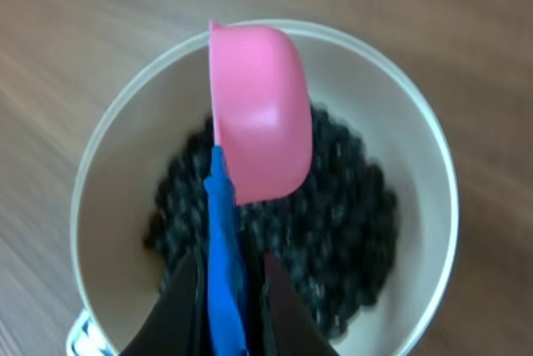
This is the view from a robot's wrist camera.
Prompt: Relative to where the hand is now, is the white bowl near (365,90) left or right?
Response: right

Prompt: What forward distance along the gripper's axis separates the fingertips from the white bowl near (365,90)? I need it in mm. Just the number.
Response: 118

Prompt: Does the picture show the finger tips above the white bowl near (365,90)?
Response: no

